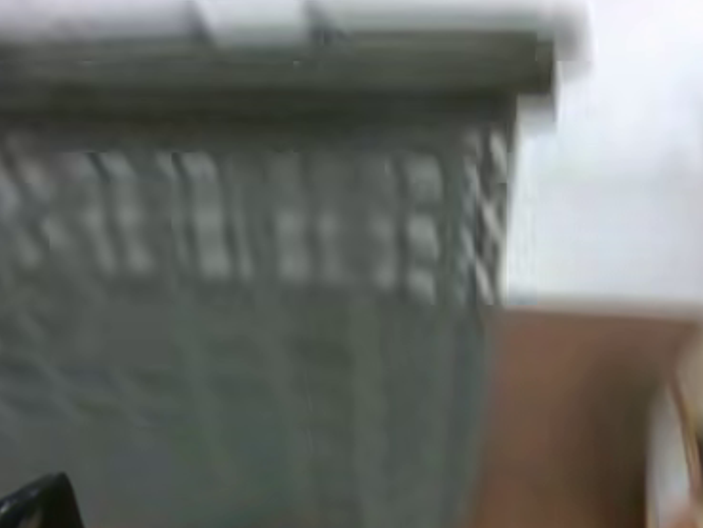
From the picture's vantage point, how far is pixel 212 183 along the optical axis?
218 mm

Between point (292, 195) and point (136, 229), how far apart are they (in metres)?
0.064

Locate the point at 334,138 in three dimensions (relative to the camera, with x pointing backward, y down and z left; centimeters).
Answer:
(-19.7, -3.9, 0.5)

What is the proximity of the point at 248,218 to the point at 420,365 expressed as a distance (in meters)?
0.088

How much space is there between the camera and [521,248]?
617mm

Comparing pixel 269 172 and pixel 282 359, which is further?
pixel 282 359

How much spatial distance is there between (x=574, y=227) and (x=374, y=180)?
0.443 metres

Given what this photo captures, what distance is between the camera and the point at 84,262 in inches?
9.84

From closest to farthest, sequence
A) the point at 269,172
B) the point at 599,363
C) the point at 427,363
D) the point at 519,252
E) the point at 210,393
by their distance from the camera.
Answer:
the point at 269,172 → the point at 427,363 → the point at 210,393 → the point at 599,363 → the point at 519,252

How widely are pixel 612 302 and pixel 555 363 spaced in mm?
139

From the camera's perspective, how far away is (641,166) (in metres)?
0.554

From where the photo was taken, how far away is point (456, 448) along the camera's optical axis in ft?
0.922

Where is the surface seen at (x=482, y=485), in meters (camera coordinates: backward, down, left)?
(-0.394, 0.145, -0.086)

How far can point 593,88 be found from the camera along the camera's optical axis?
540 millimetres

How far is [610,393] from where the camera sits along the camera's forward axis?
47.2 cm

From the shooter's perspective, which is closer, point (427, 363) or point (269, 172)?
point (269, 172)

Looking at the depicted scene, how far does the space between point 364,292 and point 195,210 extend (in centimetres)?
6.7

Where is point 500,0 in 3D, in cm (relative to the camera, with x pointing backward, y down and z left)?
(-53.5, -23.0, -13.1)

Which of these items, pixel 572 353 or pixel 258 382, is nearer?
pixel 258 382

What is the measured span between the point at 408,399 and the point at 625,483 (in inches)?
8.62

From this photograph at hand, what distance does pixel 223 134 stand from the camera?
8.05 inches

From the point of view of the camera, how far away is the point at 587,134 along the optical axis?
1.826ft

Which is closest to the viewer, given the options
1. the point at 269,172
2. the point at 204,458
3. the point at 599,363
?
the point at 269,172
